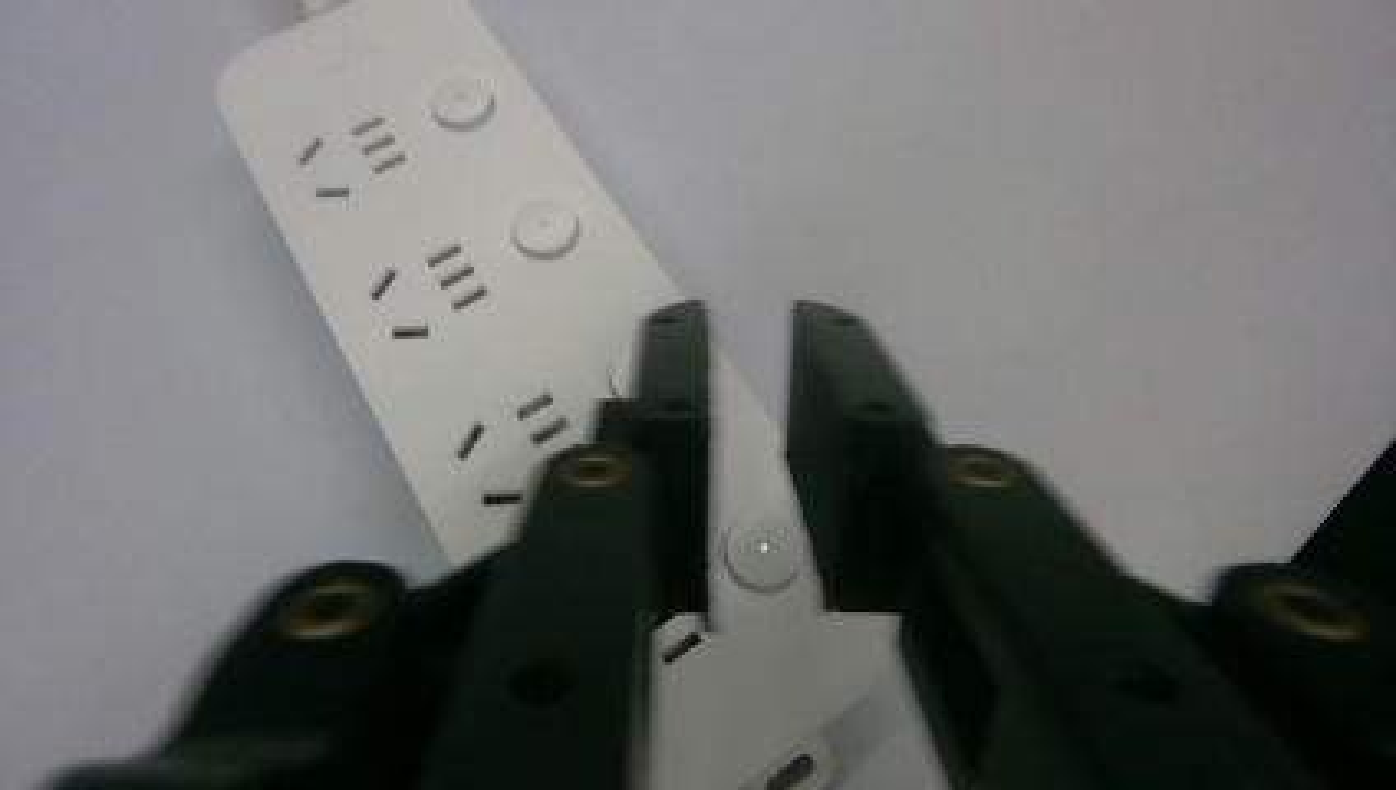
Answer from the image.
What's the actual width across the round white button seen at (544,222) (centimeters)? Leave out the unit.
1.4
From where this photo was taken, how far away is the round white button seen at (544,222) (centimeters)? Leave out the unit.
16.2
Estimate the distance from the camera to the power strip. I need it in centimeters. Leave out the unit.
15.8
